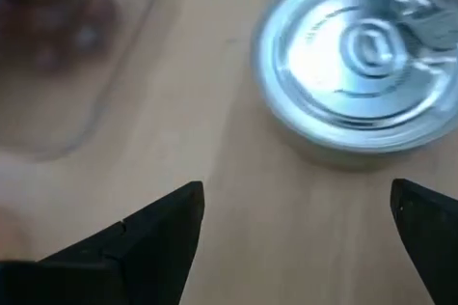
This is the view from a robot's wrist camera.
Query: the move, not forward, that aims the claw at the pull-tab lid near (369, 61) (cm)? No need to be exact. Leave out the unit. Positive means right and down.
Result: 3, -4
